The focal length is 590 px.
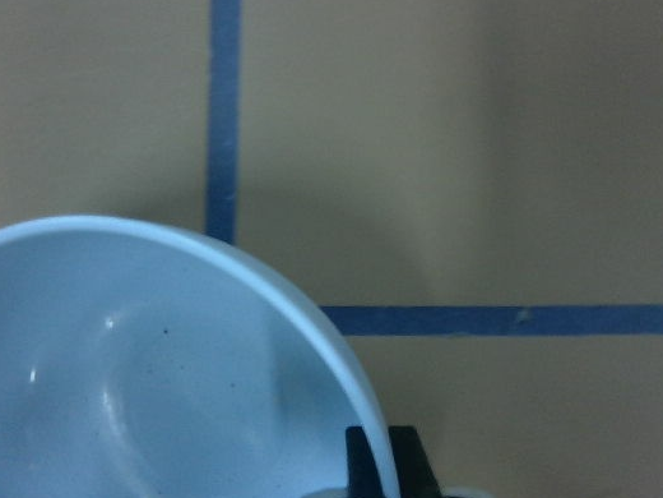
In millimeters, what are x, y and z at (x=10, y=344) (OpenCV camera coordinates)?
(-80, 24, 149)

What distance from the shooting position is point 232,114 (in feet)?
0.61

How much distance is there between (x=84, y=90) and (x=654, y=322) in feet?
0.65

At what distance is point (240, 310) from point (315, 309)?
21 mm

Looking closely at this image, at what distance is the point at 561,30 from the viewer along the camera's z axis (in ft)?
0.60

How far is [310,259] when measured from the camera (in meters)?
0.19

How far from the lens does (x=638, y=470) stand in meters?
0.20

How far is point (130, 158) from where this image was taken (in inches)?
7.42

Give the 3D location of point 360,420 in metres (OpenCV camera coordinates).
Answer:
(0.007, 0.043, 0.147)

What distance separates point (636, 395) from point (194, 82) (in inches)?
6.93

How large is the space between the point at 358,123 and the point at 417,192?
2.9 cm

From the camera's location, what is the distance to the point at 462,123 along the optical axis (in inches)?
7.36

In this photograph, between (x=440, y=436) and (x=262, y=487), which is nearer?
(x=262, y=487)

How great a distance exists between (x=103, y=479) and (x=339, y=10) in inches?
6.16

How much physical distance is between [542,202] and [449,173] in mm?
31

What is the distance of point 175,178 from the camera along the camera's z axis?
0.19m

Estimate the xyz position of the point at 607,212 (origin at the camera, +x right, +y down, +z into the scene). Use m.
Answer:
(0.089, -0.012, 0.189)

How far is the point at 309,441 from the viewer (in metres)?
0.17

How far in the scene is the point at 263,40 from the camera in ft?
0.61
